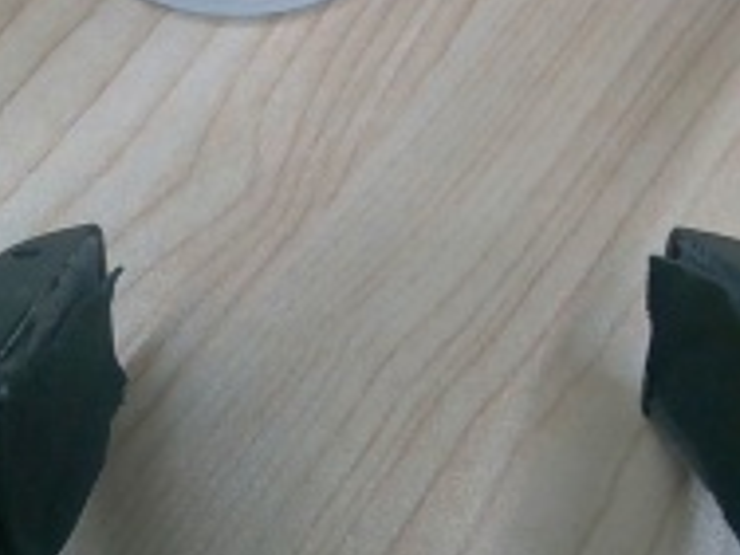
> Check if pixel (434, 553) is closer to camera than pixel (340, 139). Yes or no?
Yes.
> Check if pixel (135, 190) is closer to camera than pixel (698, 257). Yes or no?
No.
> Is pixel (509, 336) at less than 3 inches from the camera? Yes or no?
No.
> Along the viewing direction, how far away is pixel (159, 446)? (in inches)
Pixel (159, 446) appears at a camera distance of 4.0 inches.
